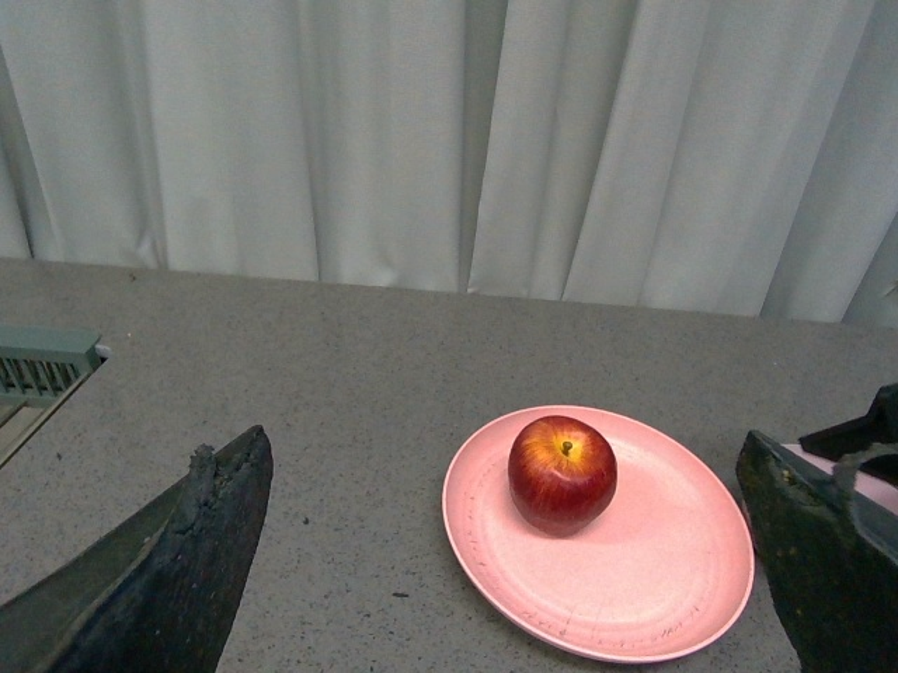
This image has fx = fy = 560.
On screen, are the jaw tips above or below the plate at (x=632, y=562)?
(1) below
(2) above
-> (2) above
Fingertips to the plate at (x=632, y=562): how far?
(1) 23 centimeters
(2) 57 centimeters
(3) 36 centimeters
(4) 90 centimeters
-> (3) 36 centimeters
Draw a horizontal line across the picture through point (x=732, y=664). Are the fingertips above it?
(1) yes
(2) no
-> (1) yes
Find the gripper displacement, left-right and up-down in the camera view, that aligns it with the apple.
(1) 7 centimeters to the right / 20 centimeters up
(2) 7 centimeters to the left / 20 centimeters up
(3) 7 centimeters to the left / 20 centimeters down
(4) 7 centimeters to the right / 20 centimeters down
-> (4) 7 centimeters to the right / 20 centimeters down
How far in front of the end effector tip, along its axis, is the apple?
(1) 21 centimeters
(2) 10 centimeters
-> (1) 21 centimeters
